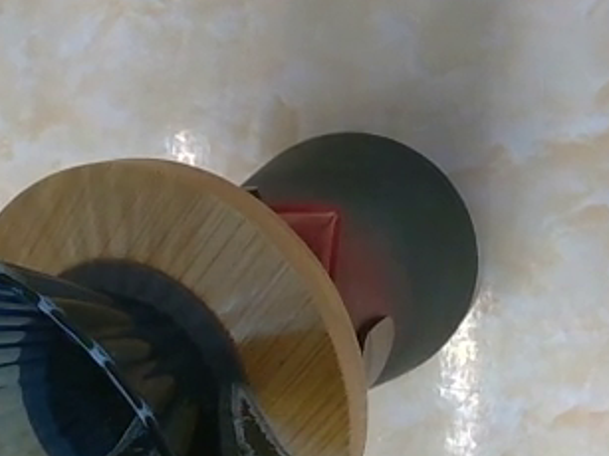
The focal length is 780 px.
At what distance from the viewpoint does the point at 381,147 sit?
27.7 cm

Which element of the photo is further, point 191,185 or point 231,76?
point 231,76

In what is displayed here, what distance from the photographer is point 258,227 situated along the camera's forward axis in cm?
14.7

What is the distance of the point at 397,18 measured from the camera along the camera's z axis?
10.72 inches

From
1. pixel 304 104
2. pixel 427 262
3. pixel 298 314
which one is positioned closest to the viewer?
pixel 298 314

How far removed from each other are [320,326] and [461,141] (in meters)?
0.145

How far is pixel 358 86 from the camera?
0.923 ft

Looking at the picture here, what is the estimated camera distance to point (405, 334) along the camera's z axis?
0.234 meters

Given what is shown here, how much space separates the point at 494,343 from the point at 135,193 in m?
0.168

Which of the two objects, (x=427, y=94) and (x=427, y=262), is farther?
(x=427, y=94)

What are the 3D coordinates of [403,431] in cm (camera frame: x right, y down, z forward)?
(3.8, 7.8, 29.7)

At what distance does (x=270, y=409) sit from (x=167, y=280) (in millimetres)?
32

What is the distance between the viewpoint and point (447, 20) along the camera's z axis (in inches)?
10.51

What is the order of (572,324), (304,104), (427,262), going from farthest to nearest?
(304,104)
(572,324)
(427,262)

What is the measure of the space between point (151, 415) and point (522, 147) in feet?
0.618

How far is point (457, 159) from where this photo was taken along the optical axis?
273 mm

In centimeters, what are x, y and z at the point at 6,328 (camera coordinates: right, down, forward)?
(-5.9, 2.0, 14.9)

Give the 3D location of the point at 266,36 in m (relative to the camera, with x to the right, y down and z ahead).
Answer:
(-0.014, -0.069, 0.290)

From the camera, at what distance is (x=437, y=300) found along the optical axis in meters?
0.254

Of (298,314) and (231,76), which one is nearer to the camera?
(298,314)

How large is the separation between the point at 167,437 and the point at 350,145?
184mm

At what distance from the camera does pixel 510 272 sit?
27.3 centimetres

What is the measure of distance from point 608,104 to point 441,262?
70 millimetres
